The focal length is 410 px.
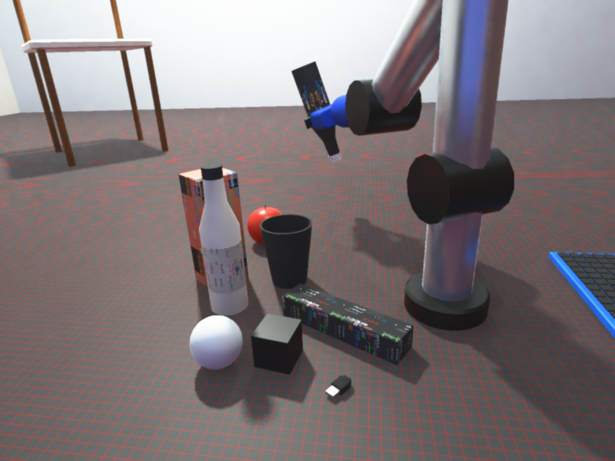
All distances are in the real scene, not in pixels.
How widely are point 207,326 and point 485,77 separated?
0.444 meters

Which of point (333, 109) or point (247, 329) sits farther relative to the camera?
point (333, 109)

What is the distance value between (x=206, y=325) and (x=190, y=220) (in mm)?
238

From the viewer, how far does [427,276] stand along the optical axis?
596 millimetres

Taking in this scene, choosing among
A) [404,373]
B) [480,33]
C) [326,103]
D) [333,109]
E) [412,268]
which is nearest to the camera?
[480,33]

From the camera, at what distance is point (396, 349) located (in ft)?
1.669

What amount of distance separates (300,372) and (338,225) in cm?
48.6

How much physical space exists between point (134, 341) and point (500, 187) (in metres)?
0.543

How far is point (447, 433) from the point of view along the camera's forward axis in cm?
42.3

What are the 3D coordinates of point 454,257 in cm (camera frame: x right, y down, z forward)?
(20.2, 3.6, 55.7)

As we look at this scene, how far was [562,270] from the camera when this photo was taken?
0.706m

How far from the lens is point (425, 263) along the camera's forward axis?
0.600 meters

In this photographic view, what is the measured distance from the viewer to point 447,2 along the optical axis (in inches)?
18.29

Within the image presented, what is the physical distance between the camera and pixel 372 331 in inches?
20.66

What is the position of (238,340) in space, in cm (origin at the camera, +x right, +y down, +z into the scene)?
(-8.7, 13.9, 51.1)

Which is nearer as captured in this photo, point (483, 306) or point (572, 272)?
point (483, 306)

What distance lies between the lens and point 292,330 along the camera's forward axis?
51.2 centimetres
